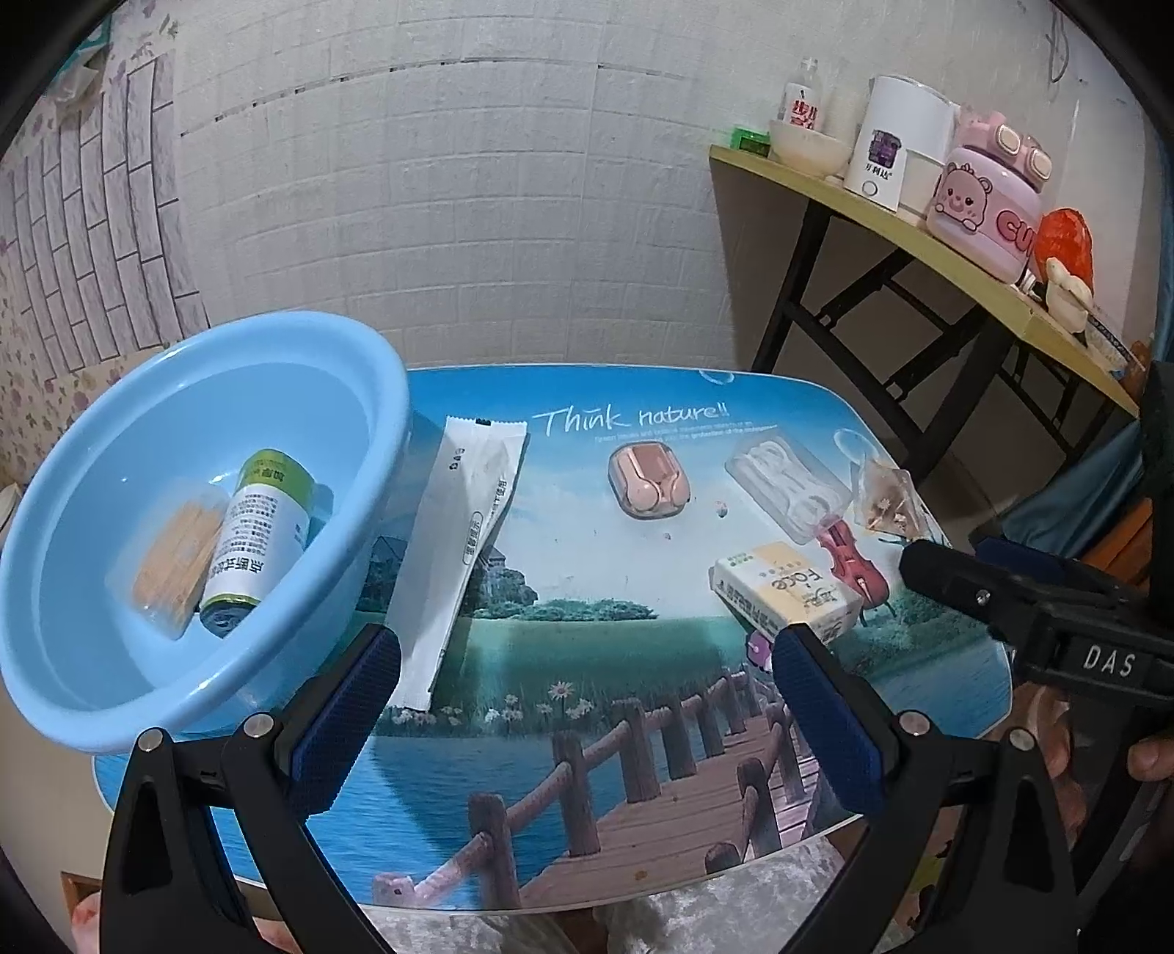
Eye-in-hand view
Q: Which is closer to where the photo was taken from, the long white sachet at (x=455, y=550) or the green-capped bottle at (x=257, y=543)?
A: the green-capped bottle
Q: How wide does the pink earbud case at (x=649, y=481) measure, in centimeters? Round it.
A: 4 cm
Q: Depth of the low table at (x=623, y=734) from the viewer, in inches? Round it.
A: 7 in
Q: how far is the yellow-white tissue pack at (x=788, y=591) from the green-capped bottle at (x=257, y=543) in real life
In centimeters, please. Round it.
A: 24 cm
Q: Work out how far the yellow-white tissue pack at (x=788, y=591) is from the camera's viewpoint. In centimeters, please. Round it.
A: 19 cm
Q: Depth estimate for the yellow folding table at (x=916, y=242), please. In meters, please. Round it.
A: 0.26 m
